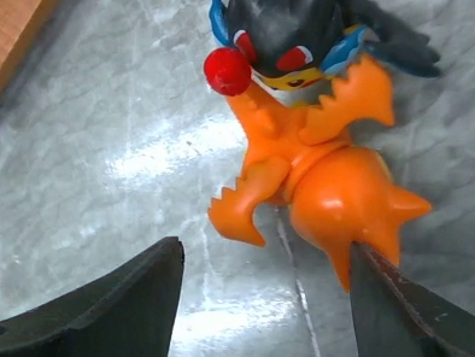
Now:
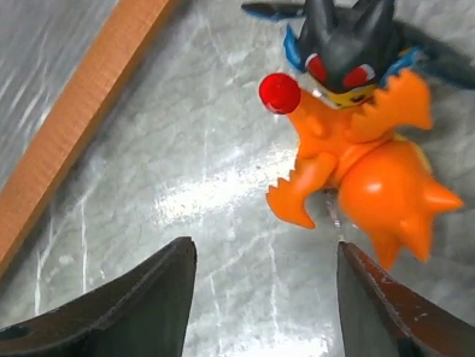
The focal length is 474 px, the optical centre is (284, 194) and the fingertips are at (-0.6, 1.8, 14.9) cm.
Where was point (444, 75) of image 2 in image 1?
[398, 61]
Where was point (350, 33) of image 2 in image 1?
[284, 6]
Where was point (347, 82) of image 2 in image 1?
[282, 65]
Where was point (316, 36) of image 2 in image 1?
[245, 9]
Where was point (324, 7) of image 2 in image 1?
out of view
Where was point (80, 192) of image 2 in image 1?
out of view
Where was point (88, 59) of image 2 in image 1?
out of view
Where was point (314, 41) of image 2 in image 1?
[242, 14]
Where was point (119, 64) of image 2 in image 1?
[22, 18]
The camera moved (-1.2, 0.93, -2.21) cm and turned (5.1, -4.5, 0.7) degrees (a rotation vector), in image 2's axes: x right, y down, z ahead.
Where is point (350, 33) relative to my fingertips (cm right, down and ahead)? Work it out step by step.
In image 1: (284, 6)
Lens distortion: small
With the camera's turn undone = (284, 6) rotated by (-5.1, 4.5, -0.7) degrees = (319, 53)
Disparity in x = 319 - 350 = -31 px
Pixels from centre = 319 - 284 = 35 px
Depth = (focal length * move right - pixels from centre * move ahead) / disparity = (474 * (-1.2) - 35 * (-2.21)) / (-31) = (-568.8 - (-77.35)) / (-31) = -491.45 / (-31) = 15.9 cm
Right of the camera = (x - centre x) * depth / focal length = (350 - 284) * 15.9 / 474 = 2.2 cm
Down from the camera = (y - centre y) * depth / focal length = (33 - 194) * 15.9 / 474 = -5.4 cm
From the fingertips = (right, down, depth) - fingertips = (2.2, -5.4, 15.9) - (-0.6, 1.8, 14.9) = (2.8, -7.2, 1.0) cm
Between the fingers? no
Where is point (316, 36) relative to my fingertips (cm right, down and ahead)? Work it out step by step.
In image 1: (245, 9)
Lens distortion: small
With the camera's turn undone = (245, 9) rotated by (-5.1, 4.5, -0.7) degrees = (281, 57)
Disparity in x = 281 - 316 = -35 px
Pixels from centre = 281 - 284 = -3 px
Depth = (focal length * move right - pixels from centre * move ahead) / disparity = (474 * (-1.2) - (-3) * (-2.21)) / (-35) = (-568.8 - 6.63) / (-35) = -575.43 / (-35) = 16.4 cm
Right of the camera = (x - centre x) * depth / focal length = (316 - 284) * 16.4 / 474 = 1.1 cm
Down from the camera = (y - centre y) * depth / focal length = (36 - 194) * 16.4 / 474 = -5.5 cm
From the fingertips = (right, down, depth) - fingertips = (1.1, -5.5, 16.4) - (-0.6, 1.8, 14.9) = (1.7, -7.3, 1.5) cm
Between the fingers? no
